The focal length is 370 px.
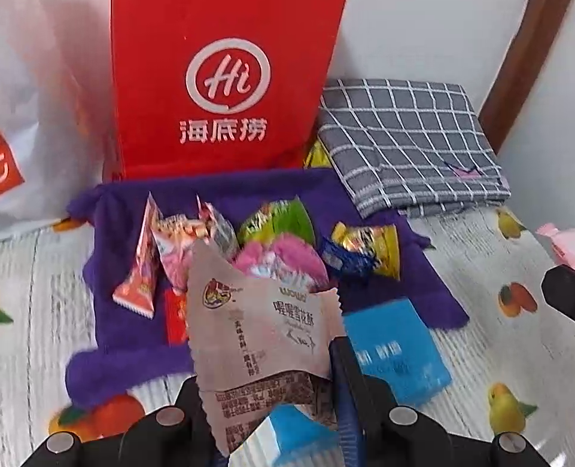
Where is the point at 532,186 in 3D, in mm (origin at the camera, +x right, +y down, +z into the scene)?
(508, -104, 639)

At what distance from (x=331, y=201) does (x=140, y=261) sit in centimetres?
24.1

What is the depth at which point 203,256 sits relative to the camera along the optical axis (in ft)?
0.308

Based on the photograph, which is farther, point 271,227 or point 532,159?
point 532,159

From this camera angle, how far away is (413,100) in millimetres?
555

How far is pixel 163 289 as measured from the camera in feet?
1.062

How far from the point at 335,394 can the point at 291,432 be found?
0.469ft

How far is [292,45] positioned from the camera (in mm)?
336

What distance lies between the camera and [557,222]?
594 mm

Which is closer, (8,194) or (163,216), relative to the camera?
(8,194)

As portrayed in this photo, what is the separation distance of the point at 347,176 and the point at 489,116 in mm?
463

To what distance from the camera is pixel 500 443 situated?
2.36 inches

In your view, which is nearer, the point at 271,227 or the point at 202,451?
the point at 202,451

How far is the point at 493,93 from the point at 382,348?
645 millimetres

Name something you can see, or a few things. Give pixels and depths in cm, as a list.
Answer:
- red paper bag [225, 72]: 33.4 cm
- blue packet [399, 353]: 26.5 cm
- grey-pink snack packet [261, 347]: 8.9 cm
- folded grey checked cloth [411, 143]: 51.6 cm
- purple towel [231, 187]: 42.3 cm

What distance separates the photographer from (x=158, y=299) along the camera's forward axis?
1.041 feet

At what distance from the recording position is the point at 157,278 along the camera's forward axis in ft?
1.086

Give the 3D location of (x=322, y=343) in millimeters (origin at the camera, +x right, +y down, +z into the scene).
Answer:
(10, 32, 104)
